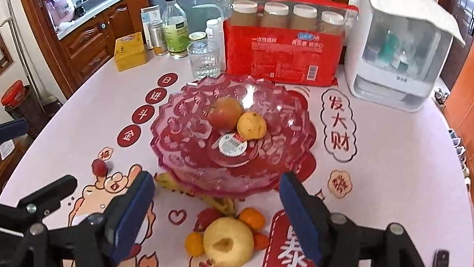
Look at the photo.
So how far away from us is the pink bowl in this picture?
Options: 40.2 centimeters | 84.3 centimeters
40.2 centimeters
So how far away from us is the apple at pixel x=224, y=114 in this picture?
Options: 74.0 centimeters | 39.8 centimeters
39.8 centimeters
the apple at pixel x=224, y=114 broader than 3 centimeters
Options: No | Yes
Yes
